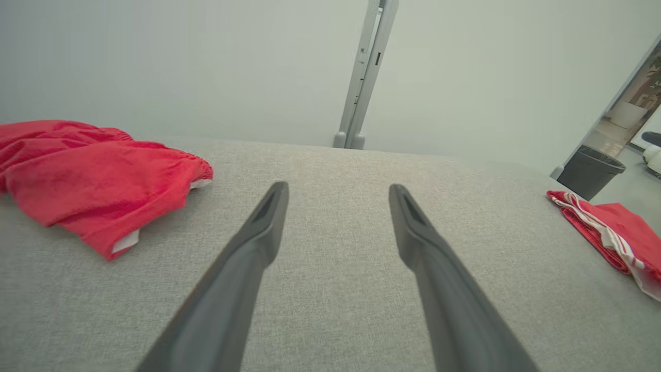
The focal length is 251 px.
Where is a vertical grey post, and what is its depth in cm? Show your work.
Location: (364, 78)
Edge pixels: (352, 70), (377, 76)
Size in the image = √((377 - 352)² + (76 - 70)²) = 26 px
Actual size ≈ 8.0 cm
Distance from the camera = focal length × actual size / size in the image = 251 × 8.0 / 26 = 77.2 cm
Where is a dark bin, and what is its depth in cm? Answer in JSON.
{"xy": [589, 173], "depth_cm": 108.1}
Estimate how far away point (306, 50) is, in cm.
69.0
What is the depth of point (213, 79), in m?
0.678
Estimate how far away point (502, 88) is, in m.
0.870
